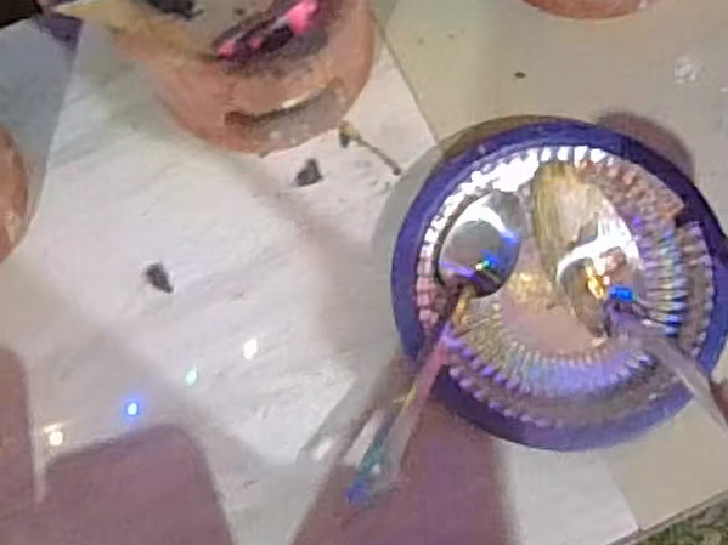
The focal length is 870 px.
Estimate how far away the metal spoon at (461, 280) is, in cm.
66.1
